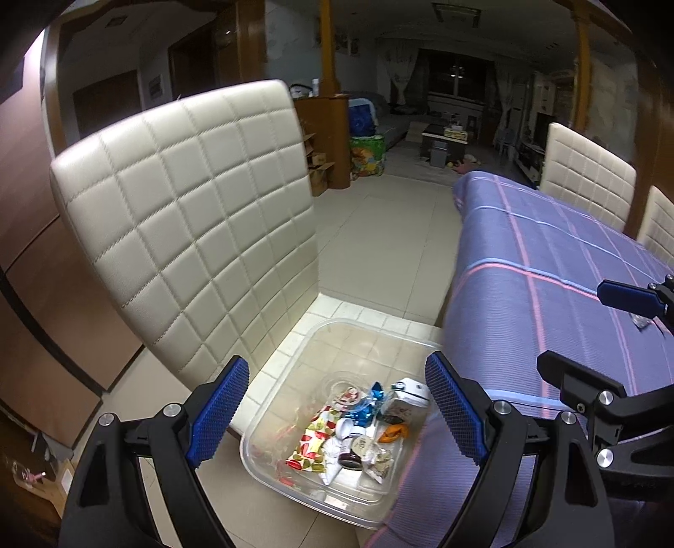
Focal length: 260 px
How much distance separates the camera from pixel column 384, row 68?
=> Approx. 4.125 metres
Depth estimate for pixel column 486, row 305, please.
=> Approx. 0.225 metres
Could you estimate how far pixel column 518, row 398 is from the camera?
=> Approx. 0.148 metres
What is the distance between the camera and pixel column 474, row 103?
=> Approx. 4.067 metres
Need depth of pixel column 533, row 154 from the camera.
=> Approx. 2.524 metres
